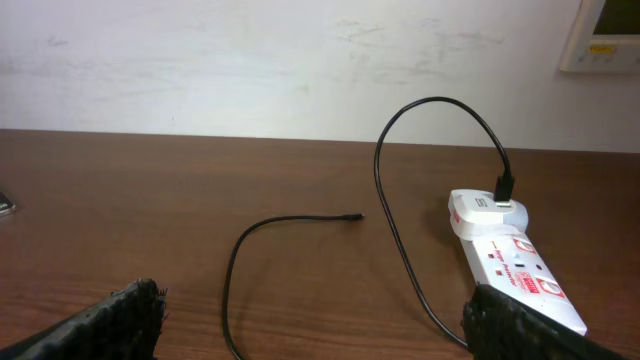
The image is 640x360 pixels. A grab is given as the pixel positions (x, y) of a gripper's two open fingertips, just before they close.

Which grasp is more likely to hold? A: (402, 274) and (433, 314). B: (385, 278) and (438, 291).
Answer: B

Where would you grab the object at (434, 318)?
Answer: [[405, 298], [431, 293]]

